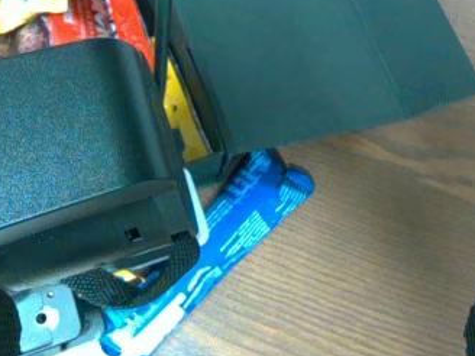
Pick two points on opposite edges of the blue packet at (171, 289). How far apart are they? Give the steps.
True span ~ 17.0 cm
Edge pixels: (109, 355), (286, 168)
Apparent span = sqrt((286 - 109)**2 + (355 - 168)**2) = 257 px
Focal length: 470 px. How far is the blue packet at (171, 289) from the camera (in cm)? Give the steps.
Distance from the camera = focal length * true span / apparent span = 470 * 17.0 / 257 = 31.1 cm
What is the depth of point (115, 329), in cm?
29.2
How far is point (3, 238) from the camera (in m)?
0.10
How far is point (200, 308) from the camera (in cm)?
33.9
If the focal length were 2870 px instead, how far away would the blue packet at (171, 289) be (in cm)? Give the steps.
Distance from the camera = focal length * true span / apparent span = 2870 * 17.0 / 257 = 189.8 cm
